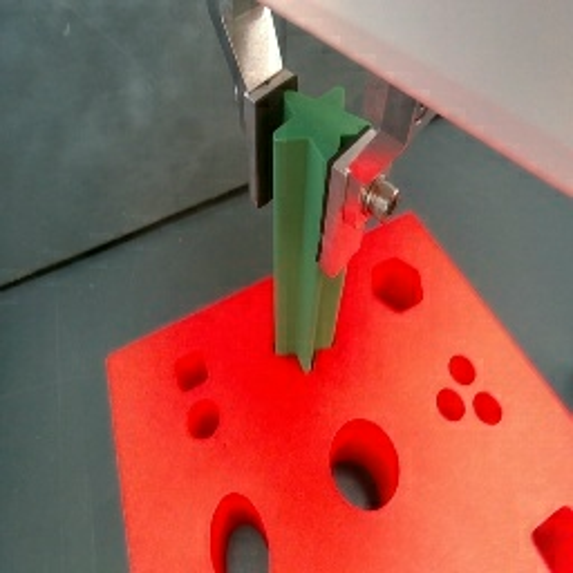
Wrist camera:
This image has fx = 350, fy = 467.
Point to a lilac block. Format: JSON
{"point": null}

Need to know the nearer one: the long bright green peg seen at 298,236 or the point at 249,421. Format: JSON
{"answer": "long bright green peg seen at 298,236"}

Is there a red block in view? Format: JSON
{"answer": true}

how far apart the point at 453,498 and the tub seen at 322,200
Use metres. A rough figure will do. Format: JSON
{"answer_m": null}

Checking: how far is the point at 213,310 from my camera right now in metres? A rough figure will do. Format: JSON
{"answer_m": 0.23}

